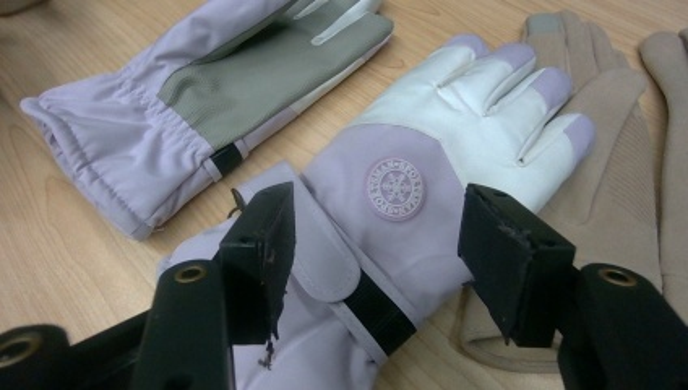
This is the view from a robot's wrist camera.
Q1. If the image is read out row by row starting from the top, is the round badge at 395,189 reached after the glove at 151,127?
A1. yes

Q2. If pixel rows were numbered from the bottom of the photo upward, which of the round badge at 395,189 or the glove at 151,127 would sit on a lower-numbered row?
A2. the round badge

Q3. Going sideways from the left border of the picture to the glove at 151,127, would the path cross the round badge at 395,189's horizontal position?
A3. no

Q4. Which way do you tap the round badge at 395,189, left or right in this view, to close the gap between it and the glove at 151,127?
A4. left

